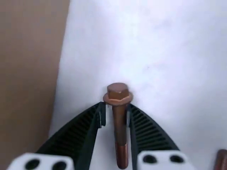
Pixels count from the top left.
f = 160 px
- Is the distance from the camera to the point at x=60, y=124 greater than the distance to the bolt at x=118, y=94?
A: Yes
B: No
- A
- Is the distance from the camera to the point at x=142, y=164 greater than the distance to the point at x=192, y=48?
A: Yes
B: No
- B
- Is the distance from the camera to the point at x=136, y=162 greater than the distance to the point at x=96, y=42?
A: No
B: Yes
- A
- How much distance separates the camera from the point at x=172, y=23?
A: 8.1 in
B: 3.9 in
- B
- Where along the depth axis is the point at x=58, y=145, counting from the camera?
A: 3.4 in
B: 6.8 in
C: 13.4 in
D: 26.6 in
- A
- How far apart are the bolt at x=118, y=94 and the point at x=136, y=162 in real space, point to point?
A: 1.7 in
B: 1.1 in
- A
